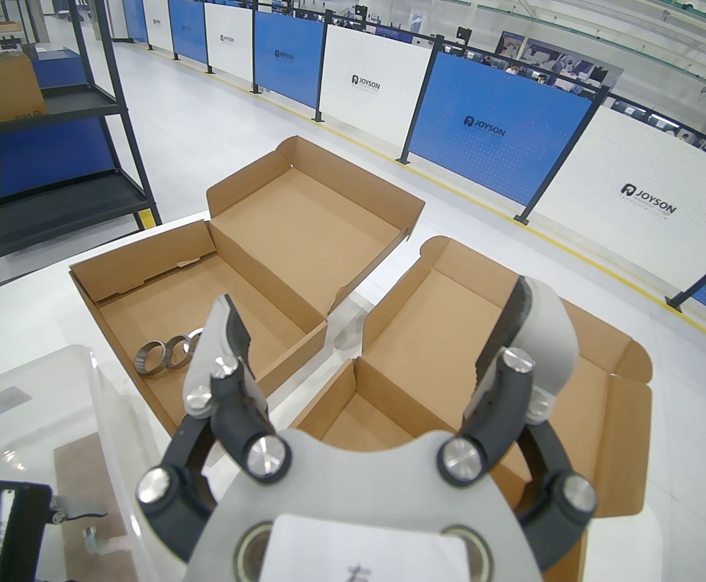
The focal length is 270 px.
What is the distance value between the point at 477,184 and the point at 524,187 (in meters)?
0.50

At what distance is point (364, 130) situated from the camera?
3.35 metres

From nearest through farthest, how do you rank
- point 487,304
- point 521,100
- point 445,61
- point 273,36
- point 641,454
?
point 641,454 < point 487,304 < point 521,100 < point 445,61 < point 273,36

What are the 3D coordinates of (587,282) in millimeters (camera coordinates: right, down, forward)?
(1733, 69, 1968)

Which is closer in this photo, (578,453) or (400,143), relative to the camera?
(578,453)

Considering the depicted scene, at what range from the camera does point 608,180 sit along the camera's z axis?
74.16 inches

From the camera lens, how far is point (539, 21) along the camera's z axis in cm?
248.6

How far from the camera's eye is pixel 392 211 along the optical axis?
0.48 metres

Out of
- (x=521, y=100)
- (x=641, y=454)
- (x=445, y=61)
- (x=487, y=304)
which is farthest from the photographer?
(x=445, y=61)

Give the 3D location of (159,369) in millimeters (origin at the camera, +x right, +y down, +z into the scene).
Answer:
(-273, 131, 341)

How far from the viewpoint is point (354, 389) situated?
376mm

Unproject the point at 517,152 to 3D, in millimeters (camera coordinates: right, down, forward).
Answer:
(1362, -1044, 2260)

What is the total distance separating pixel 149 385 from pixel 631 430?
59.9 centimetres

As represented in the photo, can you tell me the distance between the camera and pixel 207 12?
3692mm

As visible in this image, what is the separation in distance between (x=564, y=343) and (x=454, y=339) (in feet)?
1.05

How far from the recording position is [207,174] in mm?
2140

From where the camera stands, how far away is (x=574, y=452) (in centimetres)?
28.9

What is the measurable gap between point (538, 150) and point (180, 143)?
3.24 m

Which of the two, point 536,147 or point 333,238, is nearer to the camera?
point 333,238

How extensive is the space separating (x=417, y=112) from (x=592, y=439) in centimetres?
317.0

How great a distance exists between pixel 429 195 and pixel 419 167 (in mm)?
626

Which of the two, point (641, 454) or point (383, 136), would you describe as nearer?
point (641, 454)

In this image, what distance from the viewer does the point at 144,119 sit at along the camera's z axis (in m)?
2.69
